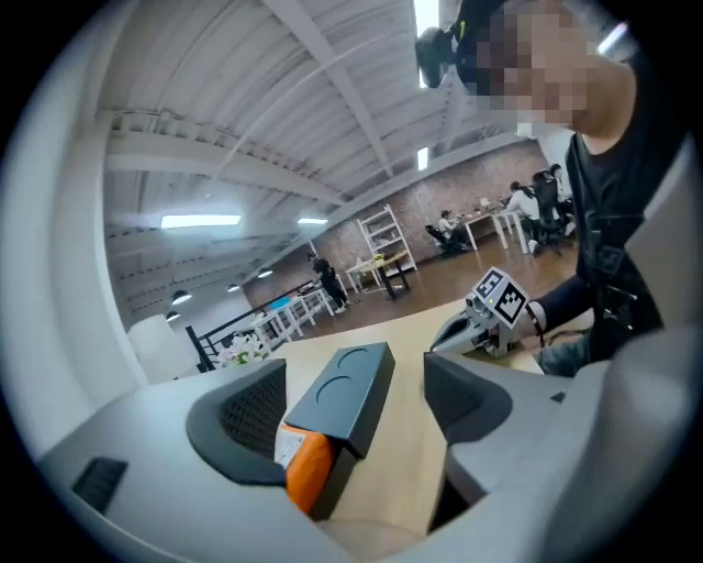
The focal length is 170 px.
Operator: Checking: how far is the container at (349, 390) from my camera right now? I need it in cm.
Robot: Estimated at 26.2 cm.
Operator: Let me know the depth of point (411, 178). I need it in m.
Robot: Roughly 3.648 m from the viewpoint.
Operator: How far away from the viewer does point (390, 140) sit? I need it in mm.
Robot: Somewhere near 2368 mm.
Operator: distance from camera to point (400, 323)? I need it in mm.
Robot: 560 mm or so.
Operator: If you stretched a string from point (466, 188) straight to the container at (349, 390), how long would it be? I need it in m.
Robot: It comes to 4.769 m.
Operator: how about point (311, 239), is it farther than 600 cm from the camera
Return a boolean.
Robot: false
